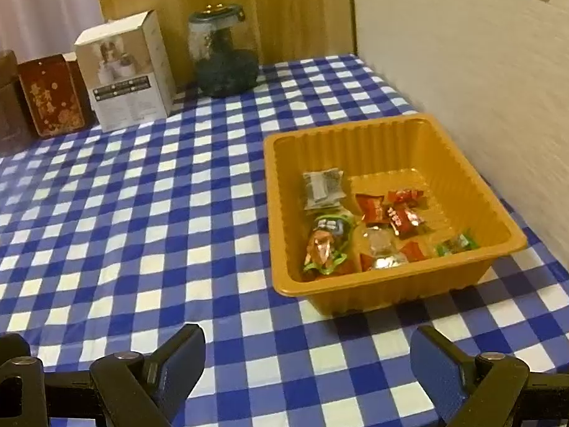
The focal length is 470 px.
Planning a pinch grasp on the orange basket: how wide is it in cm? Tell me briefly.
I'd say 21.7 centimetres.
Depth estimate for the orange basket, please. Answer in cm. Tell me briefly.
57.6 centimetres, roughly.
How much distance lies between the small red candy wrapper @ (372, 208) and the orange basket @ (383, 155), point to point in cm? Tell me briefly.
About 10.5 centimetres apart.
